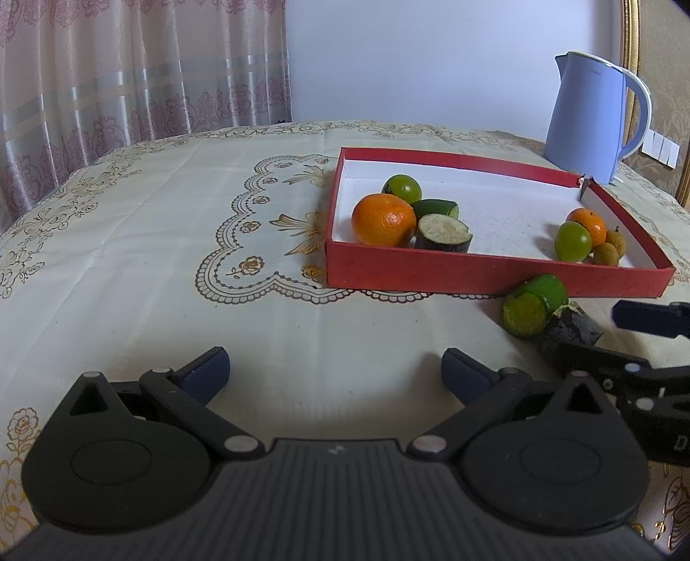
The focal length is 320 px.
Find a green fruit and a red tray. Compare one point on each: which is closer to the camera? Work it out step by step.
Green fruit: pixel (402, 187), depth ≈ 24.2 cm
Red tray: pixel (474, 276), depth ≈ 17.5 cm
Depths: 17.5 < 24.2
Answer: red tray
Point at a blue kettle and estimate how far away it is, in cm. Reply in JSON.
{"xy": [591, 116], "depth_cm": 36.0}
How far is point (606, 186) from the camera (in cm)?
40.0
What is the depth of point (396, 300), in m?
0.185
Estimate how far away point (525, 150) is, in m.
0.490
